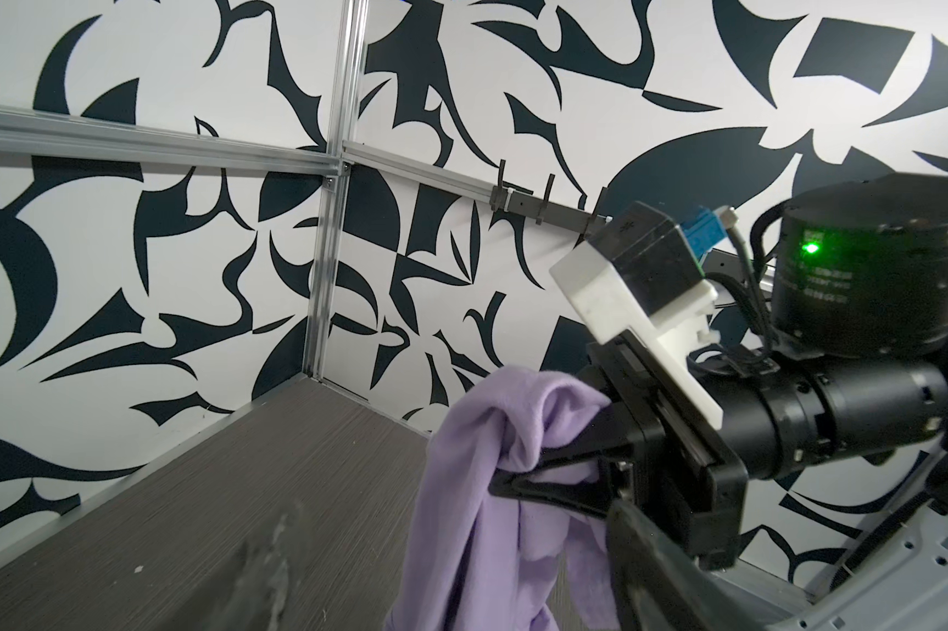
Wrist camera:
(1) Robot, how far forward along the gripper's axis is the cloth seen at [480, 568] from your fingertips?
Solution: 2.1 inches
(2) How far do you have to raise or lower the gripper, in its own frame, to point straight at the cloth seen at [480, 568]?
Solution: down by 4.1 inches
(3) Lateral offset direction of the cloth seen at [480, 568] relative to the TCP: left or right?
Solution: right
